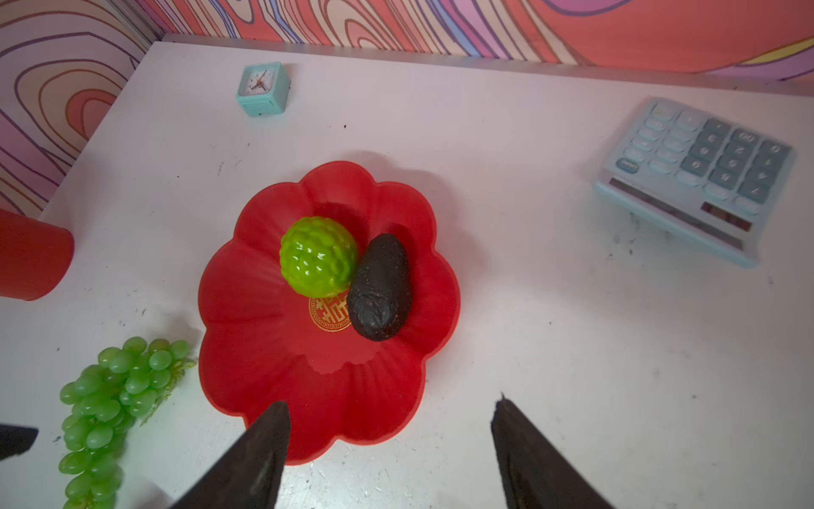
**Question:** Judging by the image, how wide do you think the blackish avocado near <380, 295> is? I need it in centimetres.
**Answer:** My estimate is 5.5 centimetres.

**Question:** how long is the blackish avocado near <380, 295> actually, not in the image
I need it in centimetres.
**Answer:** close to 9.1 centimetres

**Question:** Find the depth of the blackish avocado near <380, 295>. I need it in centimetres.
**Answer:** Estimated at 24.5 centimetres.

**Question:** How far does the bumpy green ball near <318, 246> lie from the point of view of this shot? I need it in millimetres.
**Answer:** Looks like 266 millimetres.

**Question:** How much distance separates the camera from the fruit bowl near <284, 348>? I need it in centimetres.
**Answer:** About 30.4 centimetres.

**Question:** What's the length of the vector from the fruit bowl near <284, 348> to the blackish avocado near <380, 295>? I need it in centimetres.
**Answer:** About 13.5 centimetres apart.

